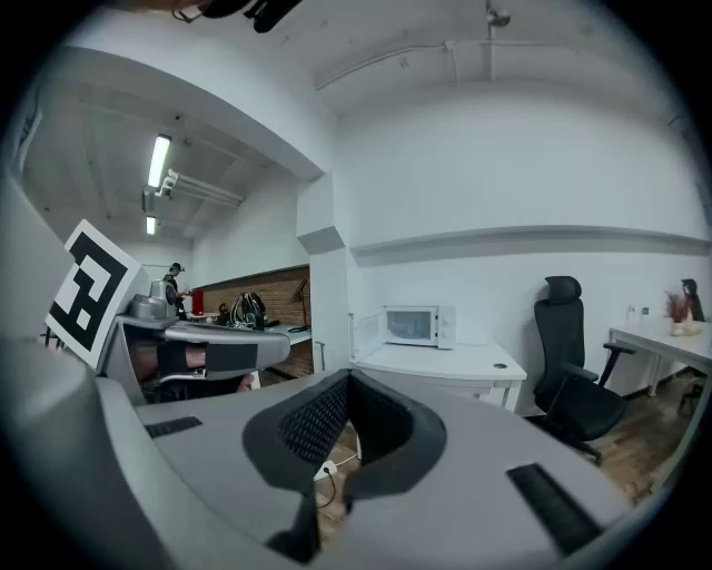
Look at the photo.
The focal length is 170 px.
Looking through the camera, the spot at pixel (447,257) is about 3.7 feet away.
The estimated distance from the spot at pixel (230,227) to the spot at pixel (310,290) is 7.8 feet.
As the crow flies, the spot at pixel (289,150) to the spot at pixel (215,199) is 7.2 feet.
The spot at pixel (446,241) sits 3.7 feet from the camera.
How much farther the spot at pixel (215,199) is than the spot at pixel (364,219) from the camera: 2.8 feet.
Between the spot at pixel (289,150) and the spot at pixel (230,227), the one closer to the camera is the spot at pixel (289,150).
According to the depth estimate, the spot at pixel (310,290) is 4.8 feet from the camera.
